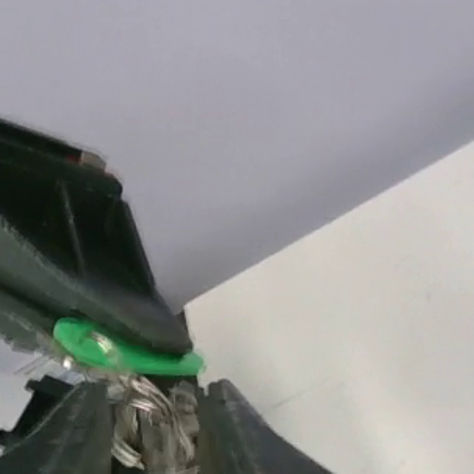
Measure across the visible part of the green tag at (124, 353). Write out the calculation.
Actual size ~ 4.1 cm
Edge pixels: (54, 333), (197, 375)
Size in pixels = sqrt((197 - 54)**2 + (375 - 333)**2) = 149 px
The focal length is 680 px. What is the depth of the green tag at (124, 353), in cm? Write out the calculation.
Distance = focal length * actual size / size in pixels = 680 * 4.1 / 149 = 18.7 cm
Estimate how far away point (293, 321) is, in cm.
63.8
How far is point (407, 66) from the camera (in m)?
0.692
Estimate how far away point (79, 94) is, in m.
0.688
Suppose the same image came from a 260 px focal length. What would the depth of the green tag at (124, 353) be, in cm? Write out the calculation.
Distance = focal length * actual size / size in pixels = 260 * 4.1 / 149 = 7.2 cm
